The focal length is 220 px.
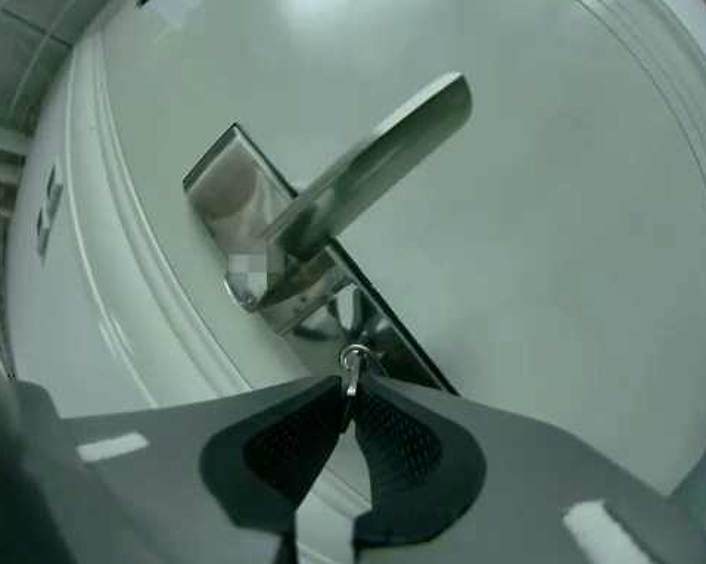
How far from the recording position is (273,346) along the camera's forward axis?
0.497 feet

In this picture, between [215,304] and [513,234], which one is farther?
[215,304]

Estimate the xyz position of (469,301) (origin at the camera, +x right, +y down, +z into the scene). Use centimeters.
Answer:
(7.2, 1.2, 13.0)

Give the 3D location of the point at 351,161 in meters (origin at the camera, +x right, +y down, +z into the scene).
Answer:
(0.000, -0.038, 0.064)

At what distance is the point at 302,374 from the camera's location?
0.152 metres

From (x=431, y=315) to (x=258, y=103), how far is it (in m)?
0.195

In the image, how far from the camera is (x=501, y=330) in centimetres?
12.9

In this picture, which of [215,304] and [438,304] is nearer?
[438,304]

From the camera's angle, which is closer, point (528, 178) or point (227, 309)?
point (528, 178)

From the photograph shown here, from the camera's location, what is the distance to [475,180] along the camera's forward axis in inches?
4.66

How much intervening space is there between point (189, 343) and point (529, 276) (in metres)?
0.257

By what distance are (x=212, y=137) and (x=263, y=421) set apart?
0.639 feet

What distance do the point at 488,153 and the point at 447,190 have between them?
3.8cm

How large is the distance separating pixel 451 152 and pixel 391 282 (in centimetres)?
8.9

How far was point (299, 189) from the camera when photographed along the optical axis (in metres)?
0.135

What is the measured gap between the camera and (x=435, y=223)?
4.99 inches

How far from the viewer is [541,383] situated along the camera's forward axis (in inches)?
5.07

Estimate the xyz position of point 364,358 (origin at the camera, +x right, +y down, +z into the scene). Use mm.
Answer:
(7, 47, 134)

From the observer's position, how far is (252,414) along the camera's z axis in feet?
0.221

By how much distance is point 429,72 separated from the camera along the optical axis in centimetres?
10.9

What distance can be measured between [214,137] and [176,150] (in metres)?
0.046
